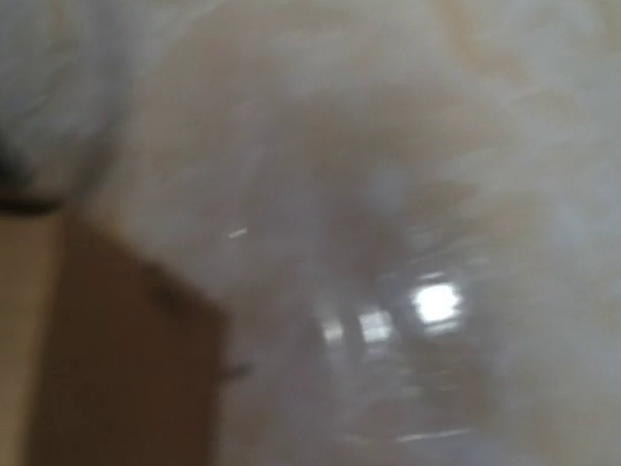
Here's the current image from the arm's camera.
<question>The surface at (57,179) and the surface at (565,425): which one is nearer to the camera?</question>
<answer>the surface at (565,425)</answer>
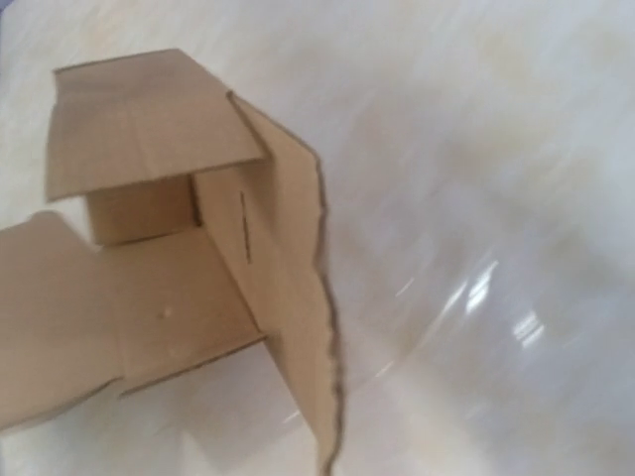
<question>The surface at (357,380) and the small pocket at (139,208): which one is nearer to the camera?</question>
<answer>the surface at (357,380)</answer>
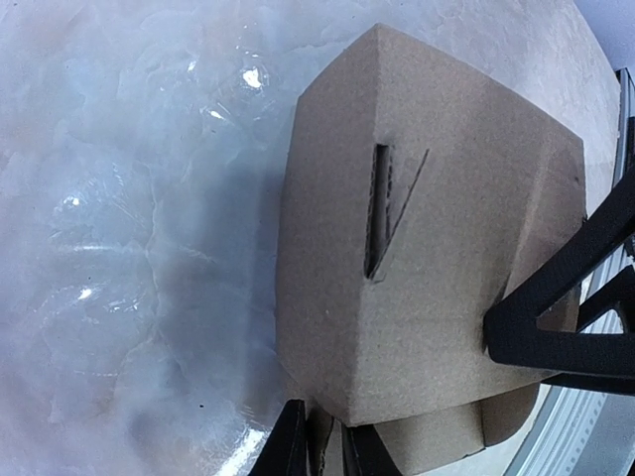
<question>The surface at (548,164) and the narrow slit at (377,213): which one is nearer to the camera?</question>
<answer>the narrow slit at (377,213)</answer>
